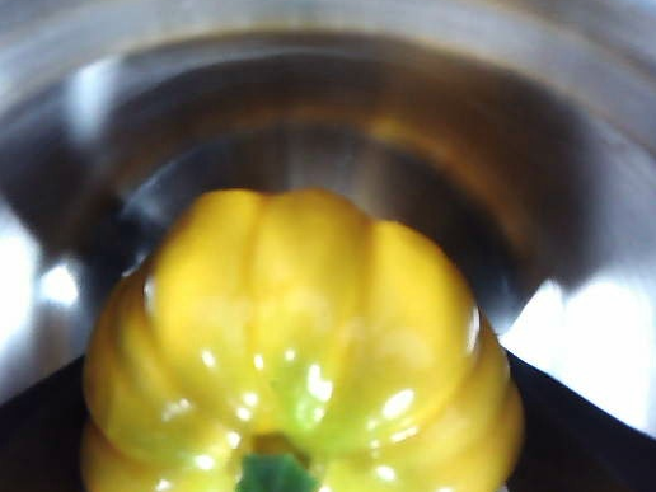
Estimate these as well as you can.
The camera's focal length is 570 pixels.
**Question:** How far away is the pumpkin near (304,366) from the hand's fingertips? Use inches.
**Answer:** That's about 2.0 in.

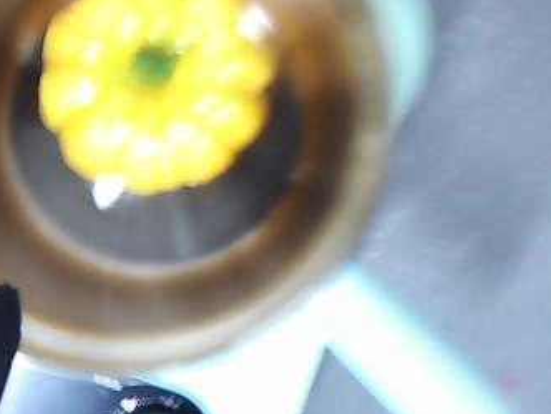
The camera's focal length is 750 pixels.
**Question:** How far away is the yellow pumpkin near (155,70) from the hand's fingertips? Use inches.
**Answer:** That's about 5.6 in.

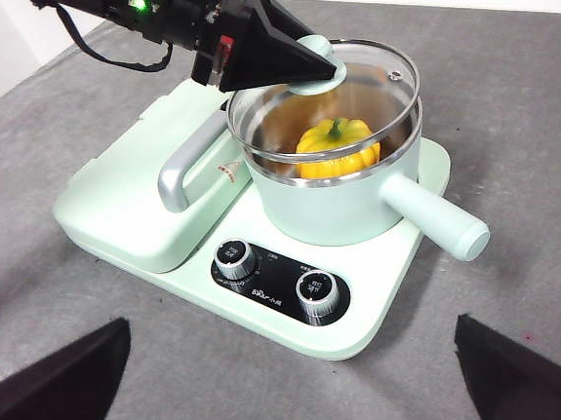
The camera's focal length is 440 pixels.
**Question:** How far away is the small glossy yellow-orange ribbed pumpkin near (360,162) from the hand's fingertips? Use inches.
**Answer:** That's about 9.3 in.

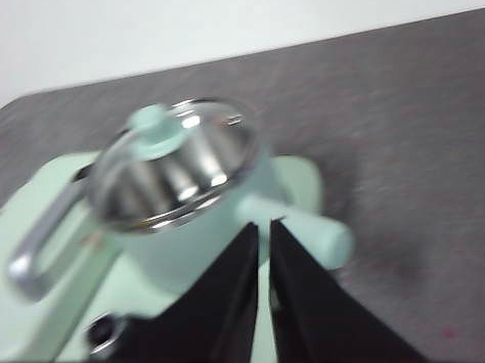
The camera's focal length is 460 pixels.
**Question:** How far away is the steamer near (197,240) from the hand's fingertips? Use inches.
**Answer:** That's about 8.9 in.

